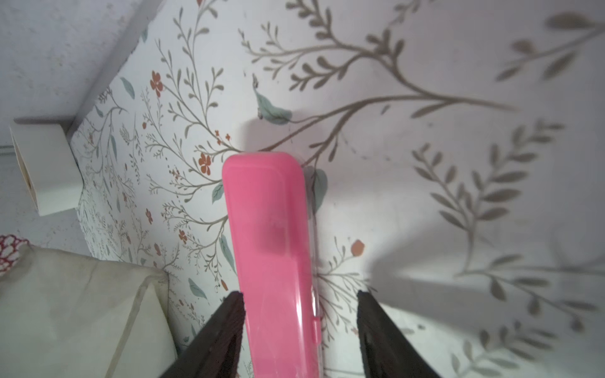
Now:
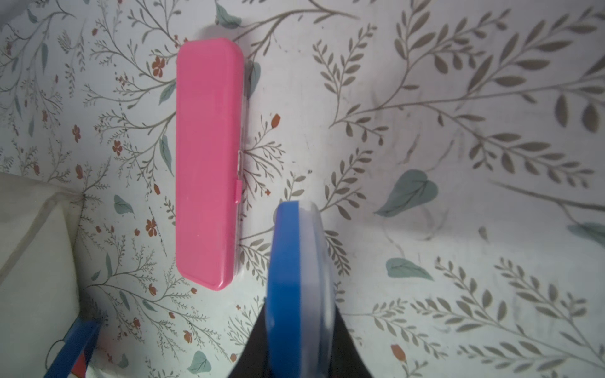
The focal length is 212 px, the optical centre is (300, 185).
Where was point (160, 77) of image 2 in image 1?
[208, 174]
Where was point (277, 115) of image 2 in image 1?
[359, 242]
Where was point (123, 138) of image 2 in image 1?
[185, 229]
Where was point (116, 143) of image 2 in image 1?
[181, 232]
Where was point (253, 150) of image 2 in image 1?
[329, 276]
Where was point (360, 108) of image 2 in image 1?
[523, 263]
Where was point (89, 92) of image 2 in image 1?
[150, 181]
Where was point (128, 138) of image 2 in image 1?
[190, 229]
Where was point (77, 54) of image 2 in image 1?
[136, 146]
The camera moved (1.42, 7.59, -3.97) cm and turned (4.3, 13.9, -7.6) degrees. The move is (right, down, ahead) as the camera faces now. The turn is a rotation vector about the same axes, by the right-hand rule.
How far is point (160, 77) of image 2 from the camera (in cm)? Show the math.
Same point in image 1: (208, 174)
Lens distortion: small, but non-square pixels can throw off triangulation
Depth ≈ 17.5 cm
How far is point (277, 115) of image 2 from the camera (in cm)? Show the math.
Same point in image 1: (359, 242)
Lens distortion: small
Corrected for the turn = (359, 242) rotated by (-4.3, -13.9, 7.6) degrees = (298, 261)
Shift in y = 261 - 115 = 146 px
Pixels from centre = 261 - 185 = 76 px
Depth = (focal length × move down - pixels from centre × move ahead) / shift = (212 × 7.59 - 76 × (-3.97)) / 146 = (1609.08 - (-301.72)) / 146 = 1910.8 / 146 = 13.1 cm
